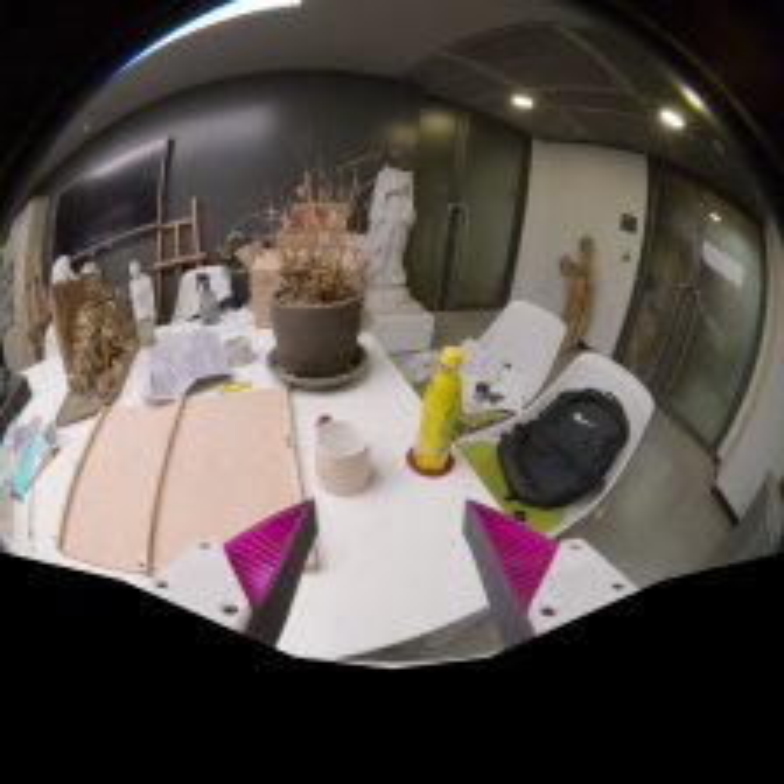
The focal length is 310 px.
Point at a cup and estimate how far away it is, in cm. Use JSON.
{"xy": [344, 467], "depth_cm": 44.5}
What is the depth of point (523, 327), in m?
1.358
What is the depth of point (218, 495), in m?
0.435
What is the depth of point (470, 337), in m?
3.097
